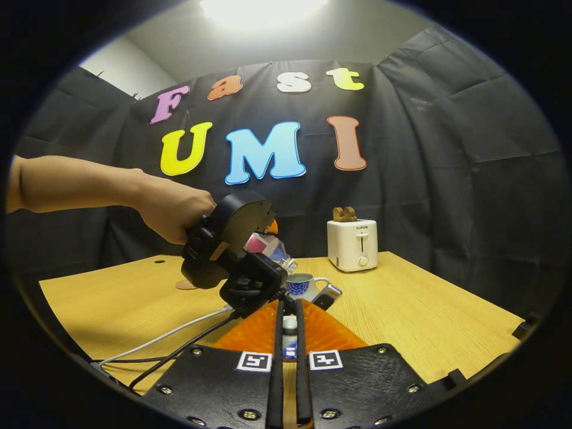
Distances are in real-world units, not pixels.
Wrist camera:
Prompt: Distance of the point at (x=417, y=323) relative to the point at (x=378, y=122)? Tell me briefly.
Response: 37.6 in or so.

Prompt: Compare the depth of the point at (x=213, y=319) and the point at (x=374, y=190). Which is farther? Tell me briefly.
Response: I think the point at (x=374, y=190).

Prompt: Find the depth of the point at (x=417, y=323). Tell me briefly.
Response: Somewhere near 7.8 in.

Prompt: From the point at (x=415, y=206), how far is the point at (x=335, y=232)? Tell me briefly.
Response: Around 16.3 in, point to point.

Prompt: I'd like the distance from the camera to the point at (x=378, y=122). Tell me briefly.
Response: Its depth is about 30.5 in.

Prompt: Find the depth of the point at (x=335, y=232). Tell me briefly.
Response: I'd say 23.3 in.

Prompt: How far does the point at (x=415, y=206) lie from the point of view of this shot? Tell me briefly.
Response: 26.6 in or so.

